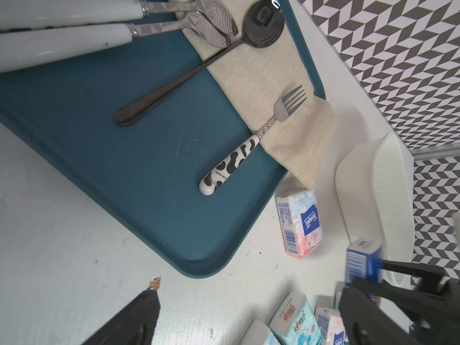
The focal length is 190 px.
Input: How far is the dark spoon from the fingertips, broken down into sideways, up-down and forward-back, in centimetres? No need to be exact. Number only. Count right and up and forward as positive.
Output: [3, 14, 20]
Input: Compute the distance between the fingertips and the beige cloth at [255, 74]. (Unit: centimetres) No need to be exact. Number only.
Output: 21
Input: Is the cow-patterned fork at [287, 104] located on the left relative to the gripper in this image?
Output: No
Input: Give me the range from the camera to the blue tray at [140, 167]. (Unit: centimetres) No need to be exact. Number only.
Output: 15
Input: Tell me the sideways distance I'd have to cover to line up with the blue tray. (Unit: centimetres) No need to be exact. Number only. Count right as positive.
Output: -8
